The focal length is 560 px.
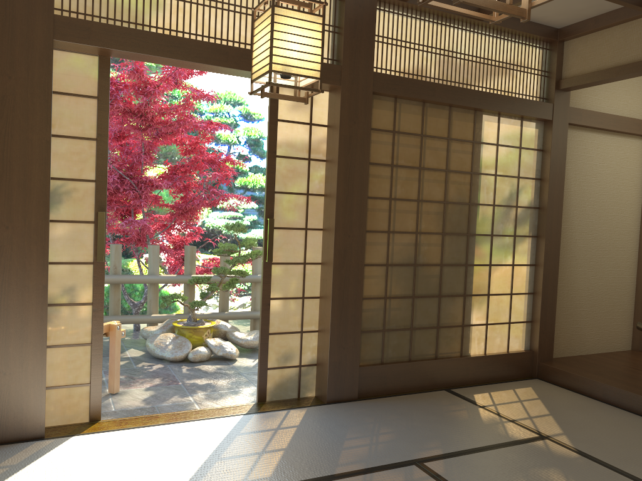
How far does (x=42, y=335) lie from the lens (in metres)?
3.11

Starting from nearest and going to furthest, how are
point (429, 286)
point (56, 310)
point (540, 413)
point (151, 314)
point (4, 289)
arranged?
1. point (4, 289)
2. point (56, 310)
3. point (540, 413)
4. point (429, 286)
5. point (151, 314)

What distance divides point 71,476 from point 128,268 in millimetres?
7063

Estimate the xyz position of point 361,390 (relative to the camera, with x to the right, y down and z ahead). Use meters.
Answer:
(0.30, 1.11, 4.11)

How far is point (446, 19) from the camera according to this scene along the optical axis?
4.29 meters

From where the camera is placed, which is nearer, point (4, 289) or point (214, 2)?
point (4, 289)

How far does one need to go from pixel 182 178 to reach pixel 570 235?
428cm

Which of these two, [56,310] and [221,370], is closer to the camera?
[56,310]

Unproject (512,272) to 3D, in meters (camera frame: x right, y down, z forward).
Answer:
(1.64, 0.28, 4.75)

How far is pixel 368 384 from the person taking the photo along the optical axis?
13.6 feet

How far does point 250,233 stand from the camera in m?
10.2

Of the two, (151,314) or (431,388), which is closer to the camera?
(431,388)

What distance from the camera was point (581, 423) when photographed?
12.3ft

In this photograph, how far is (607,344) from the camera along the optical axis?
534cm

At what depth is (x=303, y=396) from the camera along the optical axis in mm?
4078

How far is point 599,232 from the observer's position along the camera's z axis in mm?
5186

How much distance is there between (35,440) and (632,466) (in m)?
3.34

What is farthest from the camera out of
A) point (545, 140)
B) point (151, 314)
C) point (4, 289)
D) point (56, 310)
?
point (151, 314)

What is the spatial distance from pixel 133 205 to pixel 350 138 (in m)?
3.45

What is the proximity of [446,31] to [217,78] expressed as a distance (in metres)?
6.34

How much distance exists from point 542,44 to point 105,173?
3708 mm

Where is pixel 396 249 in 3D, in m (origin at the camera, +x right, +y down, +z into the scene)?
(0.57, 0.07, 4.23)

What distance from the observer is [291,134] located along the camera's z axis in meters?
3.91
